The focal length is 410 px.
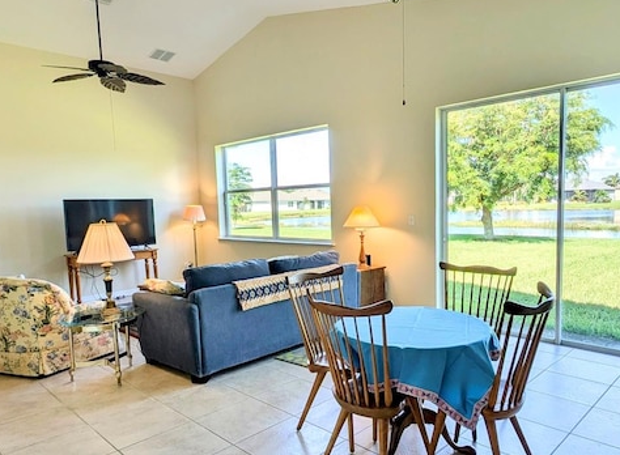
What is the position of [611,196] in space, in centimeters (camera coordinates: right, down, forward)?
(258, -27, 346)

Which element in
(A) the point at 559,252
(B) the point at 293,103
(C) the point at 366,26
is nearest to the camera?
(A) the point at 559,252

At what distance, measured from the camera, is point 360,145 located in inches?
197

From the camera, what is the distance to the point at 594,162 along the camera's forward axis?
3.53 m

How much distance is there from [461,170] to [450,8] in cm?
165

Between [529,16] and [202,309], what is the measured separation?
150 inches

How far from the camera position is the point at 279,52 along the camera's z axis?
5.71 m

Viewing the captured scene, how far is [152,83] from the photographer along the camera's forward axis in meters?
4.36

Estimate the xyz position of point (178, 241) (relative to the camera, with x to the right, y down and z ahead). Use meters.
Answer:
(-2.28, 0.23, 7.27)

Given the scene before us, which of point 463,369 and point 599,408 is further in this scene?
point 599,408

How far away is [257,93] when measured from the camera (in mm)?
6186

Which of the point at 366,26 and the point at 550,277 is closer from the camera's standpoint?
the point at 550,277

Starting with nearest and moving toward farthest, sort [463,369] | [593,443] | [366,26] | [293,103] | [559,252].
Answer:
[463,369] → [593,443] → [559,252] → [366,26] → [293,103]

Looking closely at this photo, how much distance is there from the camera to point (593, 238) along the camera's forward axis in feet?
11.8

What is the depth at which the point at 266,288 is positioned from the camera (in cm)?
350

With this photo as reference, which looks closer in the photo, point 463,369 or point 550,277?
point 463,369

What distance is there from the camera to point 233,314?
3.37 m

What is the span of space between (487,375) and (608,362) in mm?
2267

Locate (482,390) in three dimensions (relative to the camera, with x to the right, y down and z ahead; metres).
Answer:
(0.78, 0.73, 1.89)

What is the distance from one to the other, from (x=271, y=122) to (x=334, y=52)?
4.69 feet

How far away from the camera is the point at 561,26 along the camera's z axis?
3.46 meters

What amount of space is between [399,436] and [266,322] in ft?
5.39

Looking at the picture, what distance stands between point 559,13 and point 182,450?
4.37 metres
